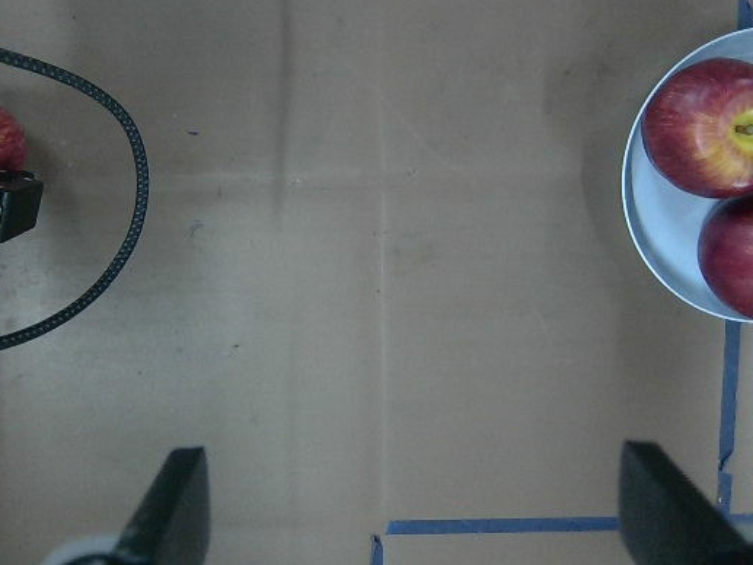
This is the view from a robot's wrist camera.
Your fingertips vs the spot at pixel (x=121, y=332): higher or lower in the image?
lower
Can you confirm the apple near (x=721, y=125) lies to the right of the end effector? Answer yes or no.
yes
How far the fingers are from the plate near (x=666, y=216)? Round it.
approx. 33 cm
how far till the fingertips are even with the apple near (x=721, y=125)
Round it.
approx. 21 cm
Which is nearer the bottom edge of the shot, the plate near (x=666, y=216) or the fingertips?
the fingertips
